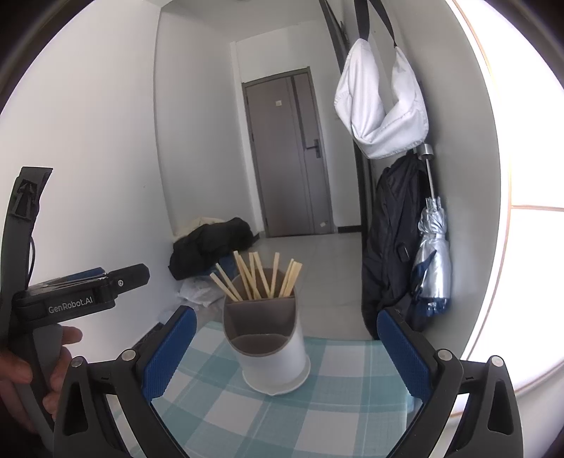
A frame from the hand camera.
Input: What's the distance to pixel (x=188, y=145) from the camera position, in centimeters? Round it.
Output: Around 142 centimeters.
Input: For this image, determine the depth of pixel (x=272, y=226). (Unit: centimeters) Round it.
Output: Roughly 272 centimeters from the viewpoint.
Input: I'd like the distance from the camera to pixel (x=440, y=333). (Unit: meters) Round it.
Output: That's 0.37 meters.
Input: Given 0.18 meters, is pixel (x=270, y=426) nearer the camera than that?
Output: Nope.
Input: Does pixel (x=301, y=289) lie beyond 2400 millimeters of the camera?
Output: Nope.
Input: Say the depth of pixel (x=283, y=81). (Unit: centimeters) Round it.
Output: Somewhere near 203 centimeters.
